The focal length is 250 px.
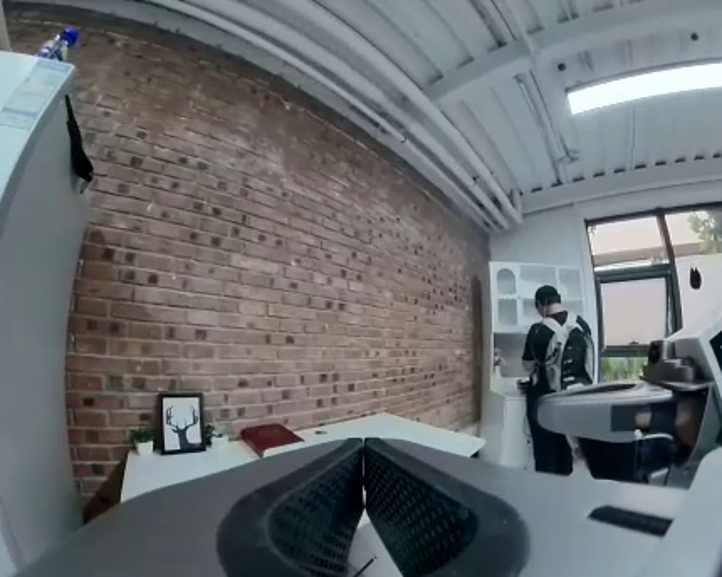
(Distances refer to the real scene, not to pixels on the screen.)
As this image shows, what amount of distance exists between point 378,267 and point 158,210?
1129 mm

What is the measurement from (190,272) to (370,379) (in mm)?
1022

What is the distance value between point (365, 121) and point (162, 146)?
1.240 m

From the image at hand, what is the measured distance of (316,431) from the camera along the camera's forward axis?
994 mm

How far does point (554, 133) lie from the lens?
1771mm

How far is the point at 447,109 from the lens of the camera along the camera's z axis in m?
1.761

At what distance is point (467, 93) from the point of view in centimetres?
142.9

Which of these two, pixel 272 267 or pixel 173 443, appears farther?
pixel 272 267

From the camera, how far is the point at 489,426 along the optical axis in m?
1.870

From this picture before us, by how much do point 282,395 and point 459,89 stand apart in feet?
6.803

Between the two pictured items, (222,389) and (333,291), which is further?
(333,291)

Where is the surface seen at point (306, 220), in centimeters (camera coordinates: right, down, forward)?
(-26.1, -33.0, 119.8)

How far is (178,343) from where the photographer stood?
75.0 cm

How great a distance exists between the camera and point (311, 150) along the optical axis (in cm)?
128.1

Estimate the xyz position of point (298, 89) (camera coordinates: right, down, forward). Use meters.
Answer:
(-0.358, -1.162, 1.271)

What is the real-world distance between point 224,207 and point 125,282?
18.24 inches

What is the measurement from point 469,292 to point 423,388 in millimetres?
1172

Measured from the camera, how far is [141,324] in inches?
26.60

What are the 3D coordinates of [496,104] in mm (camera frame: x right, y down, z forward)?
(1041, -1464, 1648)

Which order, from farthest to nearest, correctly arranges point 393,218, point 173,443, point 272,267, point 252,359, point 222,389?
point 393,218 > point 272,267 > point 252,359 > point 222,389 > point 173,443

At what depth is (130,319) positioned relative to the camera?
65.2cm

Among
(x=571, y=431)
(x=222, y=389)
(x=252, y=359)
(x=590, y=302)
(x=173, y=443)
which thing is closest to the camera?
(x=571, y=431)

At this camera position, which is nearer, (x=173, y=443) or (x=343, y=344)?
(x=173, y=443)
